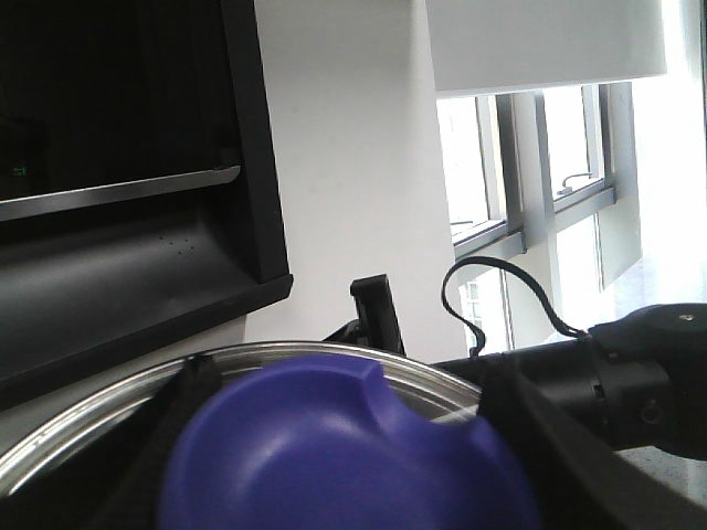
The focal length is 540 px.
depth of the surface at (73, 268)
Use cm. Roughly 39.8cm.
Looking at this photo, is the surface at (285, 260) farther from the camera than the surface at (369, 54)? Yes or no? No.
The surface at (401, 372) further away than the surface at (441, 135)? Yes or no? No.
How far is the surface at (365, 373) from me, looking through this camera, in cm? Roughly 11.3cm.
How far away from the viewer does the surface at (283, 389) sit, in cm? Roughly 10.9cm.
